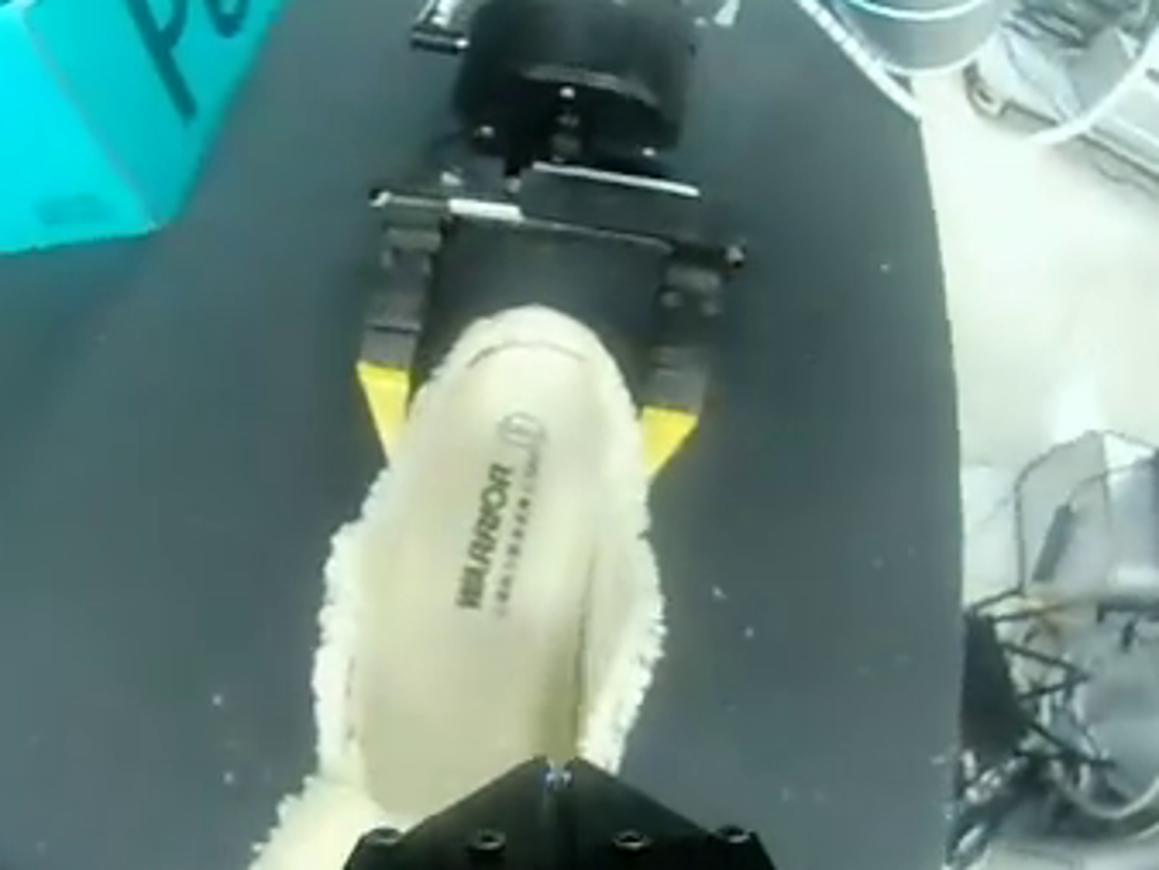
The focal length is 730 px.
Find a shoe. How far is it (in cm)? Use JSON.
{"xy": [490, 613], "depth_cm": 24.4}
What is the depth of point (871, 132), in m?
0.34
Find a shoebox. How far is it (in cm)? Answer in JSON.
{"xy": [18, 87], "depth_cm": 19.3}
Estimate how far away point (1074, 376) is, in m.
1.14
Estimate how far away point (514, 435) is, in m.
0.26
